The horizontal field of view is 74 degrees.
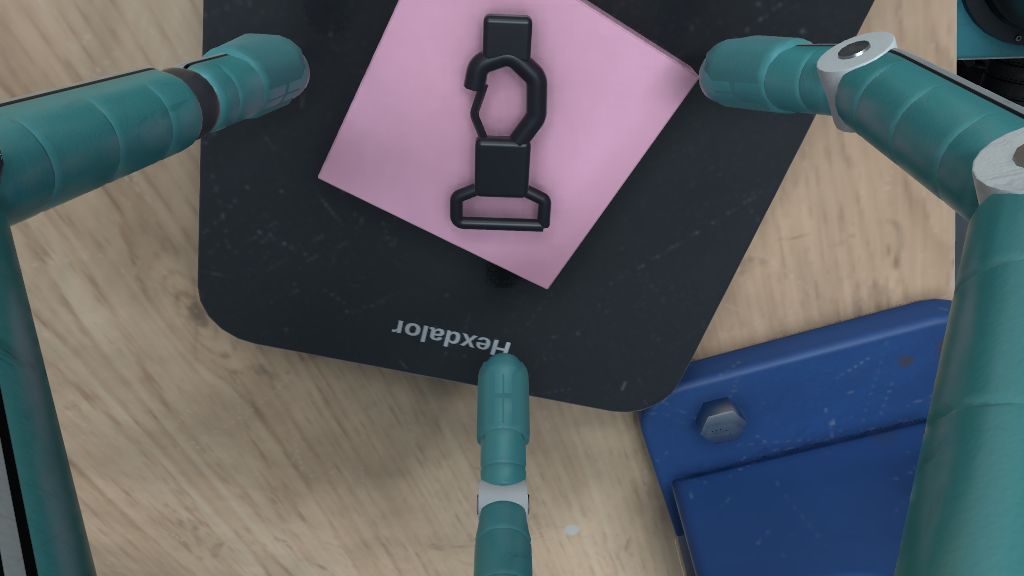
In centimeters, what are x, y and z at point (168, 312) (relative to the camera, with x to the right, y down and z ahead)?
(-12.5, 0.9, 25.0)

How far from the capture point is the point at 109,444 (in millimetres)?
285

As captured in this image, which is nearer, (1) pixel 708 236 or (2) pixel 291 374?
(1) pixel 708 236

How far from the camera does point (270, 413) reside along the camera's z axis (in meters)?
0.28

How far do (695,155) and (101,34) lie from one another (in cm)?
17.5

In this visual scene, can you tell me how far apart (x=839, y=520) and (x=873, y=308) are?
77 mm

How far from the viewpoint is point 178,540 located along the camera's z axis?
31.9cm

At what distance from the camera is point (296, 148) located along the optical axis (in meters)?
0.20

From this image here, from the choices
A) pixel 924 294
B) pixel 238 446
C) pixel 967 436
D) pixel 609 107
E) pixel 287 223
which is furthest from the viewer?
pixel 238 446

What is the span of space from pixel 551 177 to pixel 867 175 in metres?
0.11

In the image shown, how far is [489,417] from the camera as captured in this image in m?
0.19

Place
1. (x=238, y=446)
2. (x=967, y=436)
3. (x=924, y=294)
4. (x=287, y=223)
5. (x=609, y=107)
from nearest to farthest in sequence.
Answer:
(x=967, y=436) < (x=609, y=107) < (x=287, y=223) < (x=924, y=294) < (x=238, y=446)

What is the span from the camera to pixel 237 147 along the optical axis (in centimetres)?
19.8

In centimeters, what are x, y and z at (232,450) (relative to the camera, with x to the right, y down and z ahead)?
(-11.7, 6.8, 28.8)

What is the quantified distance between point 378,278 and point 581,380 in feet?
0.27

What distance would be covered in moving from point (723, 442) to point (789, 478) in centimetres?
2.9

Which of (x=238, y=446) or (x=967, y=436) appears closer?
(x=967, y=436)

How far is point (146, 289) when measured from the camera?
24.5 centimetres

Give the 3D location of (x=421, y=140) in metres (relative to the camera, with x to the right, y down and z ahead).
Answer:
(-0.025, -0.040, 0.187)

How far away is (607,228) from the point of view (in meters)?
0.21

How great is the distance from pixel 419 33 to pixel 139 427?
8.16 inches

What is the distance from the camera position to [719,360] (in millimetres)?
259

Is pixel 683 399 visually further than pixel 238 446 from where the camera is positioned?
No
